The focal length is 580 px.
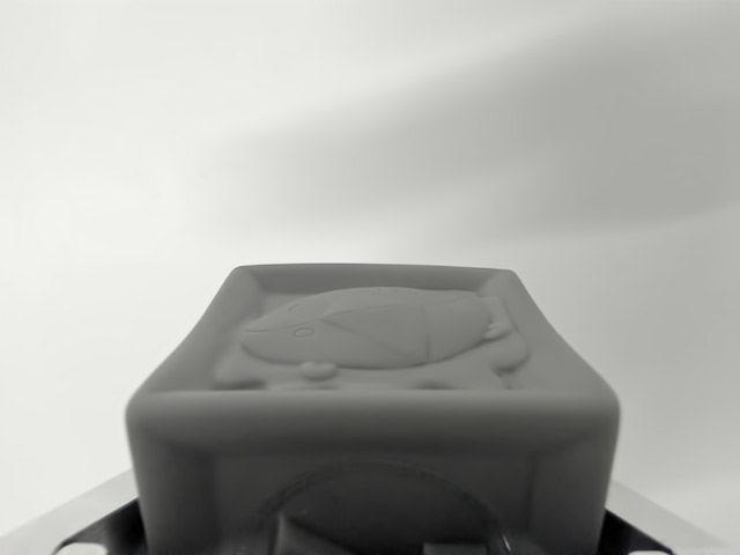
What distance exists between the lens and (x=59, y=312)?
265mm

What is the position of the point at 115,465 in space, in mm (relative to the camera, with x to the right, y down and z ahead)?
(-129, 91, 287)

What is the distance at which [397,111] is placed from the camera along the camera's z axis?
9.41 inches

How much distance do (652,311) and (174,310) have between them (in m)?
0.21

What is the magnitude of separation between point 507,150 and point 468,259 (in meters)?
0.05

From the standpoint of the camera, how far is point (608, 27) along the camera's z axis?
0.23 meters

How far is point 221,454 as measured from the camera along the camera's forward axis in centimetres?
7.0

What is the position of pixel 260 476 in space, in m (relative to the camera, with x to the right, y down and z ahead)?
(-0.014, 0.024, 0.071)

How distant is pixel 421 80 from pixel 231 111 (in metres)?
0.08

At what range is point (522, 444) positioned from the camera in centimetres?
7.2

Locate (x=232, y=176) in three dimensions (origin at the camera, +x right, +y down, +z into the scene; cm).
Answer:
(-6.1, -4.3, 24.7)

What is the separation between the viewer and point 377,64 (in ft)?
0.77

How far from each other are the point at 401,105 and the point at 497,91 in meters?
0.04

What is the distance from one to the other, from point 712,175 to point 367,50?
0.499ft

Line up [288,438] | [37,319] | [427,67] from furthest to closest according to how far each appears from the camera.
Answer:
[37,319] > [427,67] > [288,438]

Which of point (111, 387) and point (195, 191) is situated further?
point (111, 387)

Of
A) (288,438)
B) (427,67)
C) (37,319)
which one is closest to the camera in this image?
(288,438)

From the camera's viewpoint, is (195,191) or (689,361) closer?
(195,191)

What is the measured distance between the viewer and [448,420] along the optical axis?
0.07m

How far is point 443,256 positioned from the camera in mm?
256

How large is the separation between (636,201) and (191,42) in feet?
0.64

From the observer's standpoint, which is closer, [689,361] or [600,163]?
[600,163]

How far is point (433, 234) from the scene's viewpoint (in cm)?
25.4
